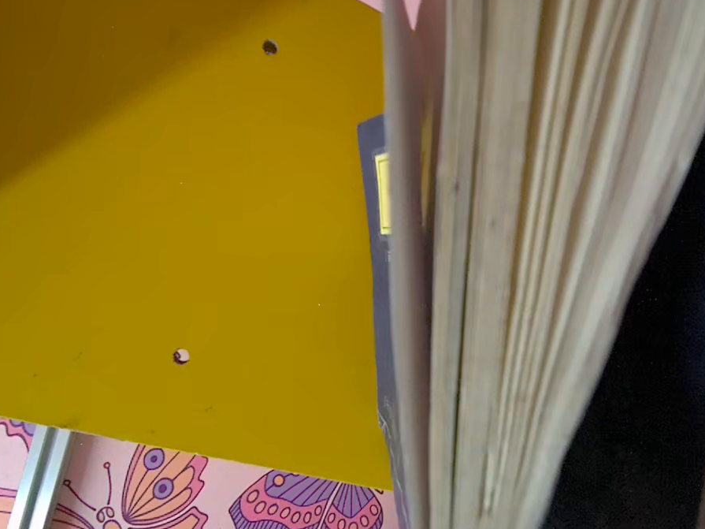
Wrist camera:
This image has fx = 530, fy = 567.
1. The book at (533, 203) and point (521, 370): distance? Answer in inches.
roughly 0.8 inches
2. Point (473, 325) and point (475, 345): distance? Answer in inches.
roughly 0.1 inches
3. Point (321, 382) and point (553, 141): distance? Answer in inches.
roughly 7.7 inches
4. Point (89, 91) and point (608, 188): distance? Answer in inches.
roughly 8.7 inches
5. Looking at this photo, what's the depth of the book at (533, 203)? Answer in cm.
roughly 6.7 centimetres
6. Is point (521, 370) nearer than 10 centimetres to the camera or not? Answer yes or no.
yes
